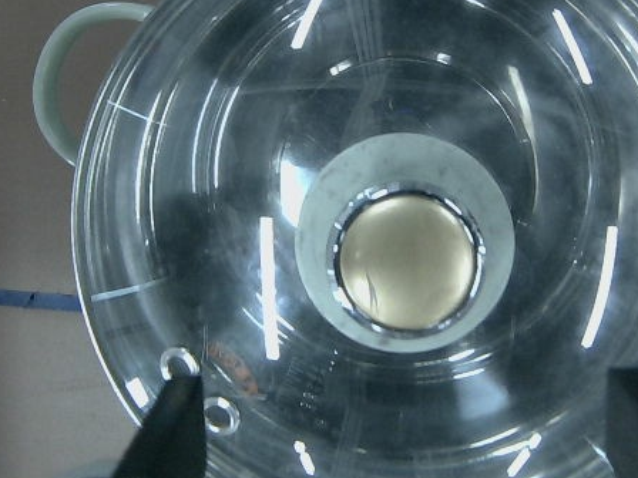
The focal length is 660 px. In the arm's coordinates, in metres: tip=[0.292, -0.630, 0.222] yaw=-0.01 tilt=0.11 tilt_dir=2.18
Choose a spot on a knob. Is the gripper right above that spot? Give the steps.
Knob: at (405, 258)
Spot straight below the gripper: (400, 347)
Gap right in the picture ≈ 0.002 m
Gap up in the picture ≈ 0.026 m
Picture right, in the arm's axes = (cos(yaw), sin(yaw)) = (cos(-0.01), sin(-0.01)) = (1.000, -0.010)
Picture up, in the arm's axes = (-sin(yaw), cos(yaw)) = (0.010, 1.000)
Move = gap right × picture right + gap up × picture up = 0.002 × (1.000, -0.010) + 0.026 × (0.010, 1.000) = (0.002, 0.026) m
Goal = tip + move = (0.292, -0.630) + (0.002, 0.026) = (0.294, -0.604) m
Length of the move = √(0.002² + 0.026²) = 0.026 m
Lined up (within 0.02 m)? 0.026 ≥ 0.02, so no
